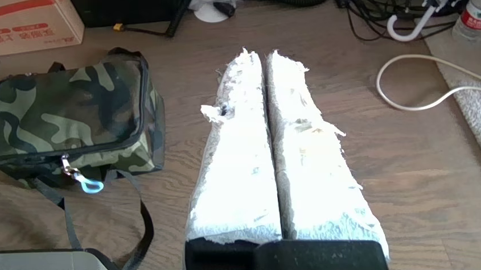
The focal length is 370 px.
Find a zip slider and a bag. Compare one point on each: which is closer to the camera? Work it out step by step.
Zip slider: pixel (91, 186), depth ≈ 75.0 cm
Bag: pixel (73, 127), depth ≈ 67.9 cm
Depths: 67.9 < 75.0
Answer: bag
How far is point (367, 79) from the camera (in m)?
0.882
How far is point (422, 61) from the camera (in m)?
0.892
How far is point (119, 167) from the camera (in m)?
0.716
